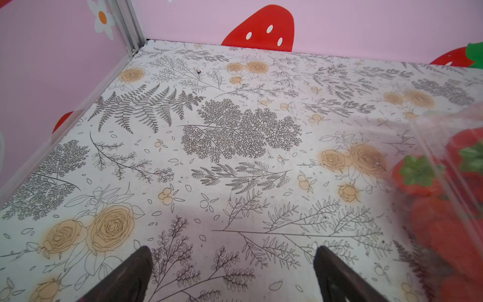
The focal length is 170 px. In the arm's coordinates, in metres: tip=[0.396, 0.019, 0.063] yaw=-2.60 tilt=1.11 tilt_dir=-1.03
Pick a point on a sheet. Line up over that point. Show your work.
Sheet: pixel (232, 153)
Where the gripper would land: (236, 263)
Gap right in the picture ≈ -0.004 m
Gap up in the picture ≈ 0.100 m
Picture right, in the arm's axes = (cos(yaw), sin(yaw)) = (cos(-2.60), sin(-2.60)) = (-0.857, -0.516)
Picture up, in the arm's axes = (-sin(yaw), cos(yaw)) = (0.516, -0.857)
Move = gap right · picture right + gap up · picture up = -0.004 · (-0.857, -0.516) + 0.100 · (0.516, -0.857) = (0.055, -0.084) m
New position = tip + move = (0.396, 0.019) + (0.055, -0.084) = (0.451, -0.065) m
Length of the move = √(0.055² + (-0.084)²) = 0.100 m
Already lined up (within 0.02 m)? 0.100 ≥ 0.02, so no
